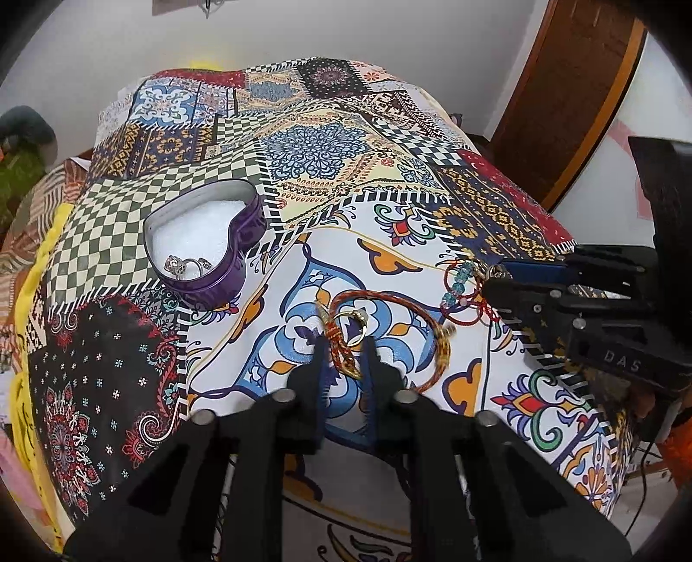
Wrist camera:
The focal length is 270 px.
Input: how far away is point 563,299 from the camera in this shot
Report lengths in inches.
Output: 4.1 inches
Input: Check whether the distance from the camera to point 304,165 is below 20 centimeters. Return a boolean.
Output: False
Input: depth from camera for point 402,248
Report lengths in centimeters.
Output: 16.9 centimeters
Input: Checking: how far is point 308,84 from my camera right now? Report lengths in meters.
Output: 0.529 meters
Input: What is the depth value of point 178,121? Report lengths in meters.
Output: 0.319 meters
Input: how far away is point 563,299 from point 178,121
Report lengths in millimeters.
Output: 523 millimeters
